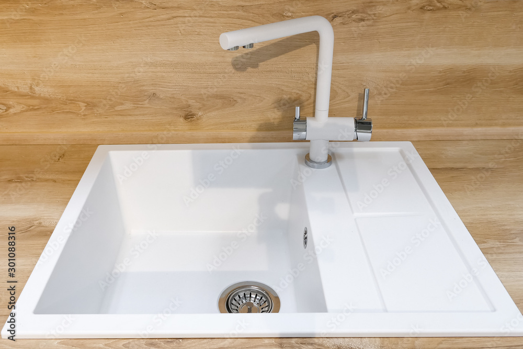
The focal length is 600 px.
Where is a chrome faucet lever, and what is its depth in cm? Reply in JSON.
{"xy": [364, 121], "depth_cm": 109.7}
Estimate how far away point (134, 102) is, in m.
1.226
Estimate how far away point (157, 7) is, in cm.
113.8
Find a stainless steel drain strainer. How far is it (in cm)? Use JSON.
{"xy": [249, 299], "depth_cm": 108.0}
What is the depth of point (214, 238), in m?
1.212
